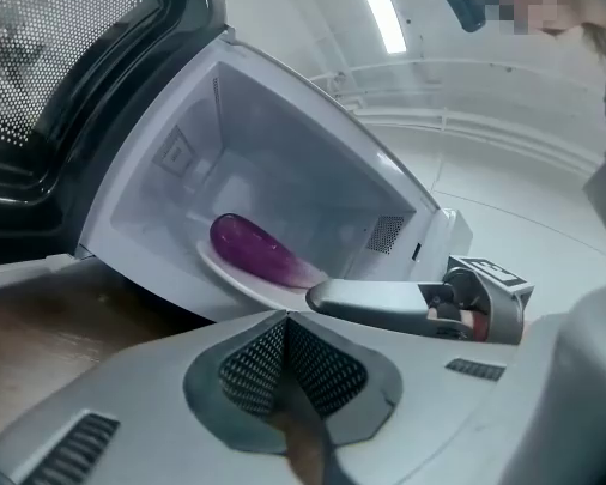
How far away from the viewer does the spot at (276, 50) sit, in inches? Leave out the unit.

74.2

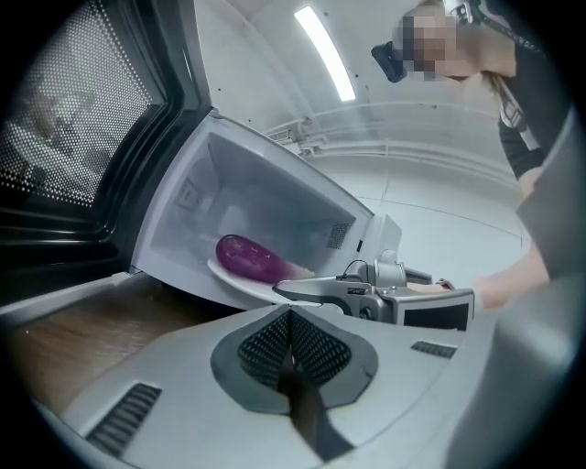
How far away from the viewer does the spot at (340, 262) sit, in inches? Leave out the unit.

9.4

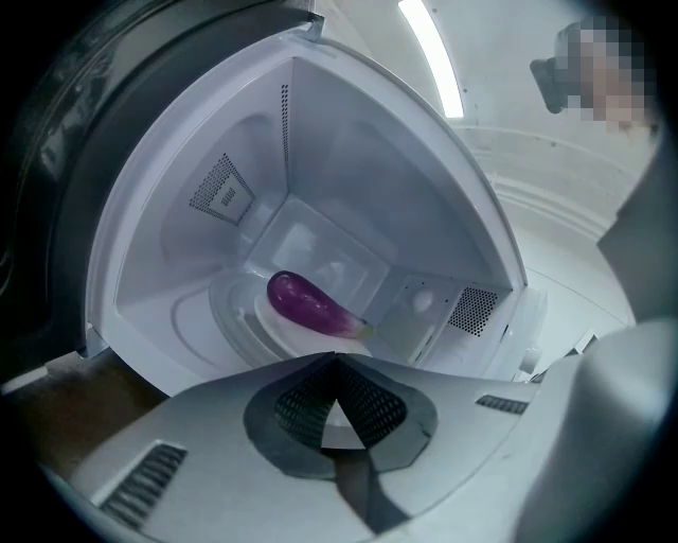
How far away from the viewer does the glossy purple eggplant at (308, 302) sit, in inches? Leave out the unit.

6.0

